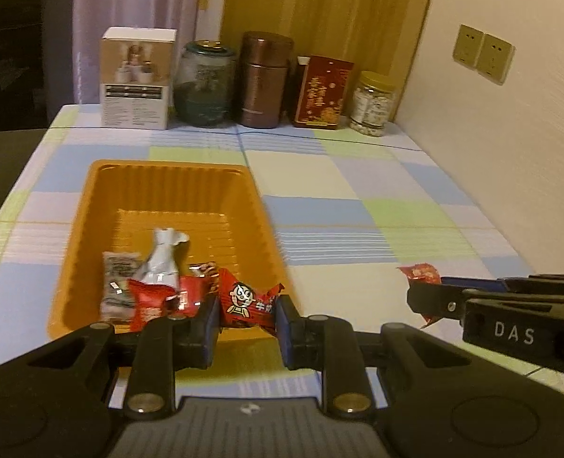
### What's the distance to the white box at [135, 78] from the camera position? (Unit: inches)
22.0 in

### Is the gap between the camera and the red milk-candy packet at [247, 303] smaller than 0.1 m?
No

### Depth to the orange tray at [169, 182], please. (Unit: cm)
44.7 cm

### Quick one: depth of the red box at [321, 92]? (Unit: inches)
28.4 in

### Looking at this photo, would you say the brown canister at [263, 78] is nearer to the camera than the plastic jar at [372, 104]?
Yes

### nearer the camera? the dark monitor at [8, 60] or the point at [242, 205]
The point at [242, 205]

